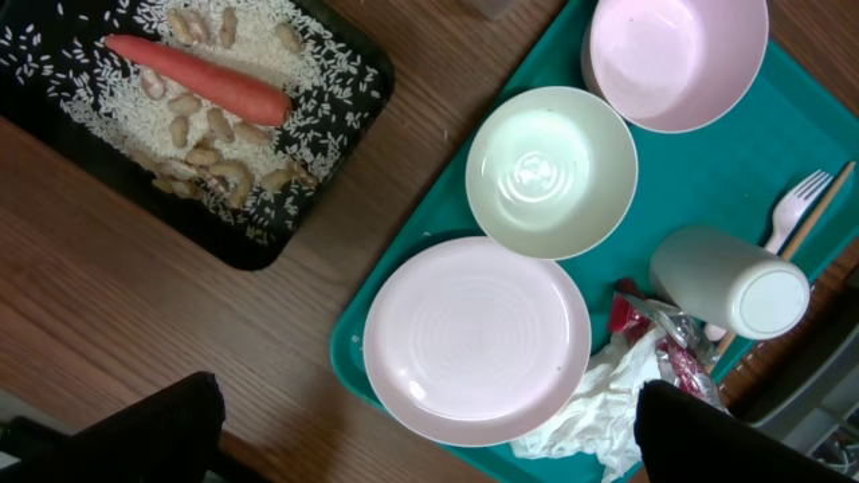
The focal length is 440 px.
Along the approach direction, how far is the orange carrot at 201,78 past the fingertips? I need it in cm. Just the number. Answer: 25.0
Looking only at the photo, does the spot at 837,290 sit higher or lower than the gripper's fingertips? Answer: Higher.
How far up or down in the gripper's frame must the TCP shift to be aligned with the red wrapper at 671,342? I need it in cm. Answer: 14.1 down
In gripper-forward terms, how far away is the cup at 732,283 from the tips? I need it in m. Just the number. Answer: 0.178
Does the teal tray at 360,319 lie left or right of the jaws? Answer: left
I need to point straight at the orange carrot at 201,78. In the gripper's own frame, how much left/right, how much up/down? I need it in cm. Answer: 15.9 left; 4.2 up
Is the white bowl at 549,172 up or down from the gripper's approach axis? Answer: down
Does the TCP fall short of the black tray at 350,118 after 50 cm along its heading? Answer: No.
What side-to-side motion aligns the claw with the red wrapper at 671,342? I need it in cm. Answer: 18.3 right
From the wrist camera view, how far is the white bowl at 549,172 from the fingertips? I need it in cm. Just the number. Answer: 27.5
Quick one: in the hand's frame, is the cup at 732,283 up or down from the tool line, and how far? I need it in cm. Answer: 8.0 down
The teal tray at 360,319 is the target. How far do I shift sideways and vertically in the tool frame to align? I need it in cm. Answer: 5.8 left; 14.5 down
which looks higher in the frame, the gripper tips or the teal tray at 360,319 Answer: The teal tray at 360,319.
